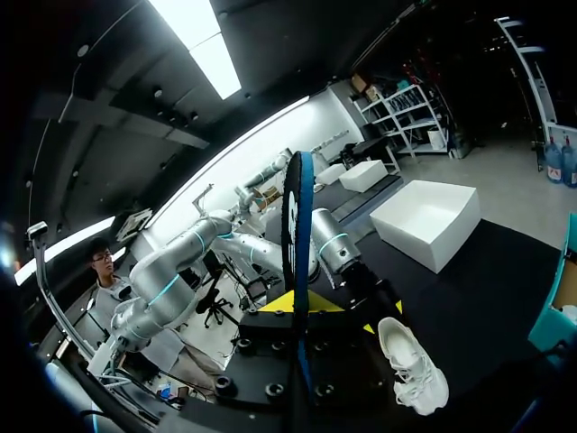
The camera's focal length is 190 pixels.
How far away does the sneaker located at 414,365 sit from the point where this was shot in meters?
It's roughly 0.24 m from the lens.
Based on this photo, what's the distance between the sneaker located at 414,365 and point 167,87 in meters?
3.41 m or so.
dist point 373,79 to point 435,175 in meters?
Approximately 2.29 m.
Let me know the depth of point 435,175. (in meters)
2.38 m from the camera.
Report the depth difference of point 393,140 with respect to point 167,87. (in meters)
Point 393,140 is 2.71 m farther back.
